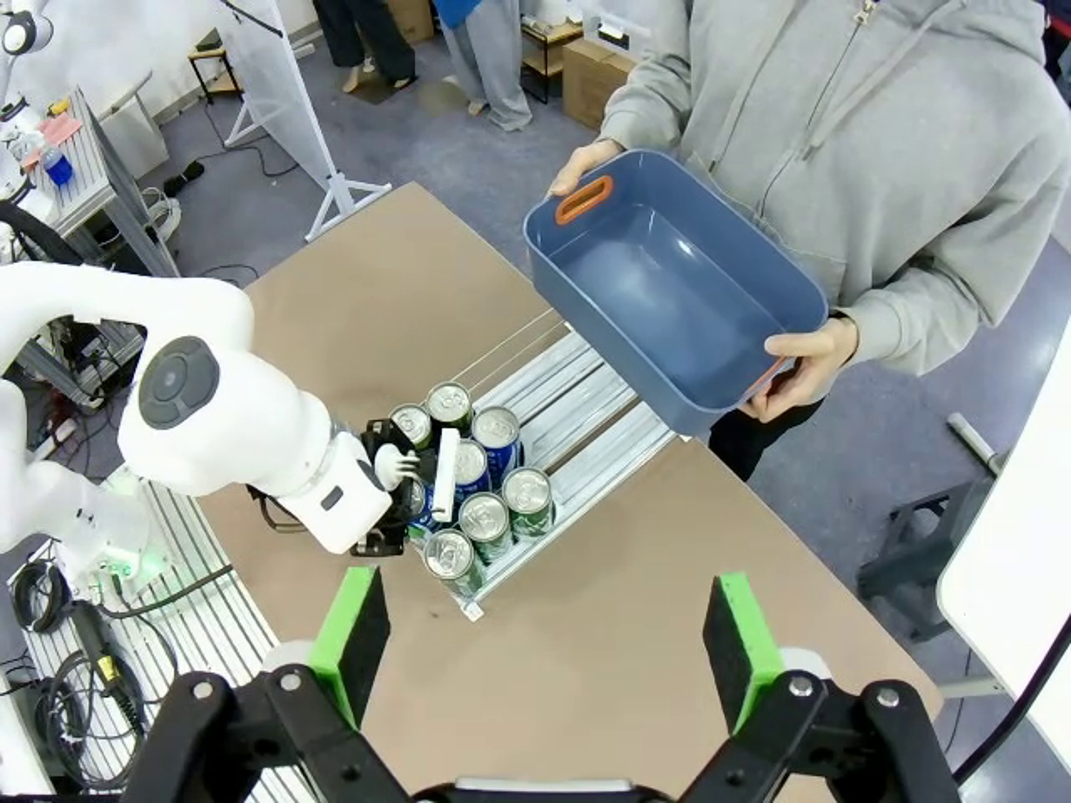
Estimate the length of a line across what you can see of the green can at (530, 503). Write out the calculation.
Real size ≈ 4.5 cm
Edges: (509, 509), (551, 498)
Size in the image = √((551 - 509)² + (509 - 498)²) = 43 px
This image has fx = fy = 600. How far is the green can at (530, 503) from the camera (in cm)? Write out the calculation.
Distance from the camera = focal length × real size / size in the image = 600 × 4.5 / 43 = 62.8 cm
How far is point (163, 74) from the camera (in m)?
2.366
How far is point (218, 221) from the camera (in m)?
2.192
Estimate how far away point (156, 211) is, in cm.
217.3
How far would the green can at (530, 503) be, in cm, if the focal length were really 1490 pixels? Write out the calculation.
Distance from the camera = focal length × real size / size in the image = 1490 × 4.5 / 43 = 155.9 cm
